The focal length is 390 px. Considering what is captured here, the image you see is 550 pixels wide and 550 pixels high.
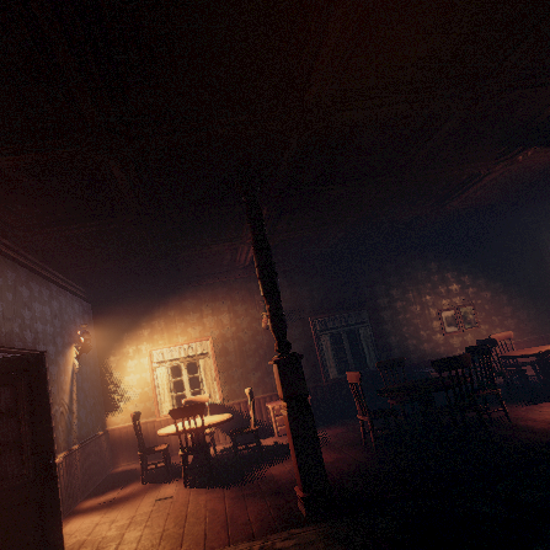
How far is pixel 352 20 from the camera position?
3.02 meters

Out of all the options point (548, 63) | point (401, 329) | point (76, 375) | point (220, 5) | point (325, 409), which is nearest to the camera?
point (220, 5)

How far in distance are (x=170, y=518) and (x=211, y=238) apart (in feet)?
14.2

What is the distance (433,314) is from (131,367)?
763cm

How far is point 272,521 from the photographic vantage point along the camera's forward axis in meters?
4.11

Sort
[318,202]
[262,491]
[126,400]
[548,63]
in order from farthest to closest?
[126,400] > [318,202] > [262,491] > [548,63]

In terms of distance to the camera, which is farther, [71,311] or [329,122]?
[71,311]

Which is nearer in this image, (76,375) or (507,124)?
(507,124)

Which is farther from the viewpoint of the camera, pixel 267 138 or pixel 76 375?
pixel 76 375

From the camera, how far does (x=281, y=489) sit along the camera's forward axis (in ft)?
16.6

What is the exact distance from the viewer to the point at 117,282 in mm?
8450

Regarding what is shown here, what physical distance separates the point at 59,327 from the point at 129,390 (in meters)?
2.68

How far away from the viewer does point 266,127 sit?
408cm

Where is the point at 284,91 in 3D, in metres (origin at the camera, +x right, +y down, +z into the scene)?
(0.07, -1.63, 3.61)

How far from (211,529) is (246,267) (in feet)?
20.7

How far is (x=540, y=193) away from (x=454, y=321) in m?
3.43

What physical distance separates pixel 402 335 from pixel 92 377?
24.4ft

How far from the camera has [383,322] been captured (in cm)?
1012

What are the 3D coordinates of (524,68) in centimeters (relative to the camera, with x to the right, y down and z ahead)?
(245, -203, 419)

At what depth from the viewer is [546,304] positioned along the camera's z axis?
1097 centimetres

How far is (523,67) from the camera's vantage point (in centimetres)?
417

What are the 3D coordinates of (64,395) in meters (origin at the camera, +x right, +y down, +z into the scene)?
(-3.62, 2.07, 6.40)

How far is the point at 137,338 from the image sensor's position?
9.05m
